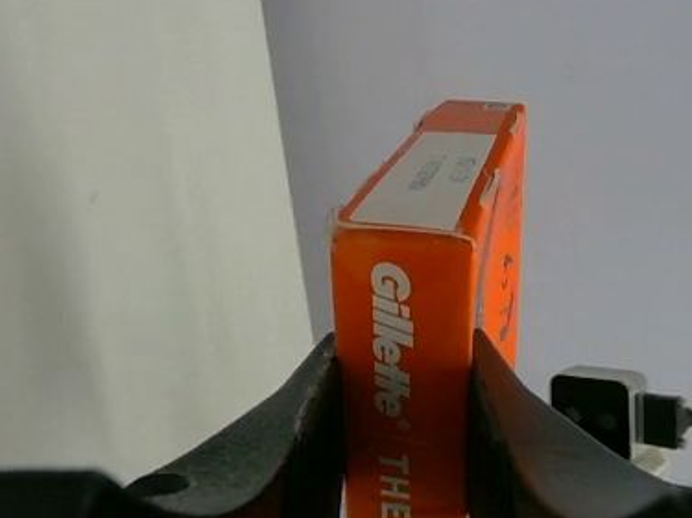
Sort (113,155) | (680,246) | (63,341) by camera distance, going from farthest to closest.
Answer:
(680,246)
(113,155)
(63,341)

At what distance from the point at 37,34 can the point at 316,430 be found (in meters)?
0.390

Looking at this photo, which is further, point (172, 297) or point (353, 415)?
point (172, 297)

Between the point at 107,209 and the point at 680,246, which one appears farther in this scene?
the point at 680,246

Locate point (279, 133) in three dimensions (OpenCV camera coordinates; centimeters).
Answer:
(-6.4, -12.2, 71.3)

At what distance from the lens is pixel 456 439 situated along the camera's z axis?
0.415 ft

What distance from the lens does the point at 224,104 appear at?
0.613m

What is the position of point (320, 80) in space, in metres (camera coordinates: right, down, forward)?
(-0.027, -0.190, 0.771)

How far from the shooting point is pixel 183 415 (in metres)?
0.488

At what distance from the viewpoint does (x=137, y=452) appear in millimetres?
438

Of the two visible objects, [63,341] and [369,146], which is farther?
[369,146]

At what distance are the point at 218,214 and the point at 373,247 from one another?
468 mm

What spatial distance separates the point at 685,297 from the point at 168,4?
20.56 inches

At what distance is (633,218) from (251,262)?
1.189 ft

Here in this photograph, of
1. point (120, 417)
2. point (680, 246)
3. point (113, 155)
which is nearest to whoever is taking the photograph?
point (120, 417)

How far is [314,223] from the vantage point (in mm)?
778

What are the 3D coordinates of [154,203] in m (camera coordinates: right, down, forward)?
(-0.128, -0.037, 0.495)

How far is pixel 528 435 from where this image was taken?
0.089m

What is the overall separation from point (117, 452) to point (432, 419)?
1.118 feet

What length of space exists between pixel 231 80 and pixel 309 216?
0.193 metres

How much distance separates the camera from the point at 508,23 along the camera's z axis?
0.706m

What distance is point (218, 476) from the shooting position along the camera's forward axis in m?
0.078

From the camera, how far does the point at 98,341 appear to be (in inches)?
16.65
